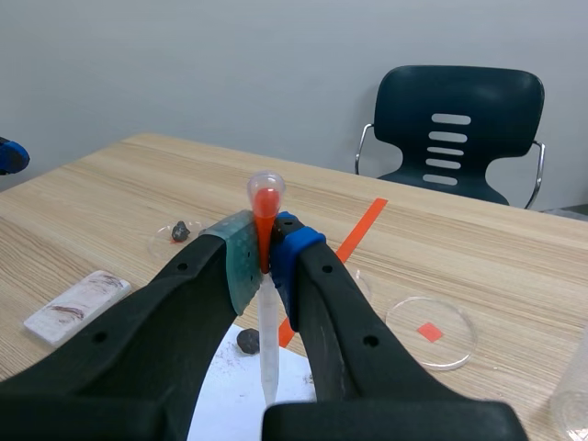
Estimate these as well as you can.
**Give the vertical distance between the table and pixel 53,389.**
Its height is 27.7cm.

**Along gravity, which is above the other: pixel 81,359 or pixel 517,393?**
It's pixel 81,359.

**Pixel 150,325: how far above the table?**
It's 27.0cm up.

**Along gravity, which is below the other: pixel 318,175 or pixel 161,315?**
It's pixel 318,175.

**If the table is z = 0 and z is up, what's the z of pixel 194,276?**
It's 26.7cm up.

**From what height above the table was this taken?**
The camera is at 32.0cm.

